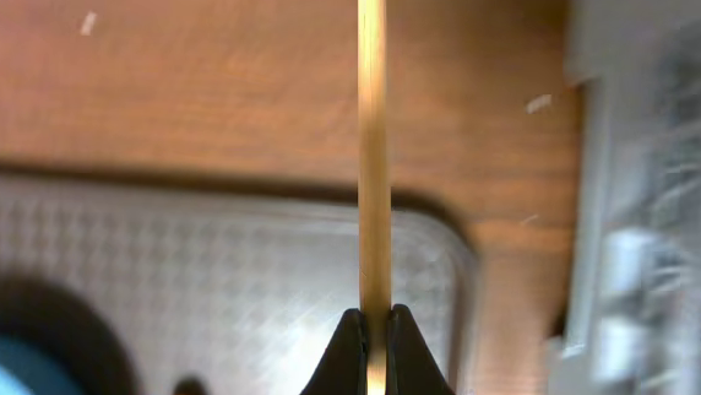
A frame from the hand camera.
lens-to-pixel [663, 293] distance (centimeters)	15.5
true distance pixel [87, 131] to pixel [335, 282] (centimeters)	19.4
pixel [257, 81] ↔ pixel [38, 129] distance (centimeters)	15.9
